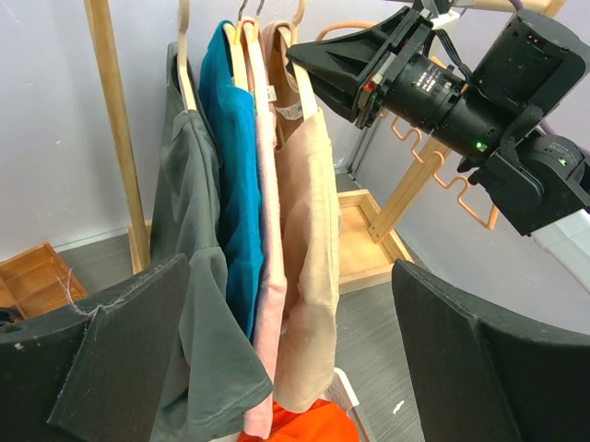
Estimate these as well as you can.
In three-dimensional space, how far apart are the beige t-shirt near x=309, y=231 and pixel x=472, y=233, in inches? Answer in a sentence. The estimated distance from pixel x=472, y=233 to the beige t-shirt near x=309, y=231 is 25.3 inches.
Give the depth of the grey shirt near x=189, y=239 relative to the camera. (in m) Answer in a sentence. The distance from the camera to the grey shirt near x=189, y=239 is 0.252 meters.
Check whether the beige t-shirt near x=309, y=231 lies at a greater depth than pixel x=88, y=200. No.
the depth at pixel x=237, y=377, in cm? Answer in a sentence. In camera coordinates, pixel x=237, y=377 has a depth of 28.8 centimeters.
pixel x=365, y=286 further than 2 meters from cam No.
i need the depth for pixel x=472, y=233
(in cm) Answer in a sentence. Pixel x=472, y=233 lies at roughly 81.2 centimeters from the camera.
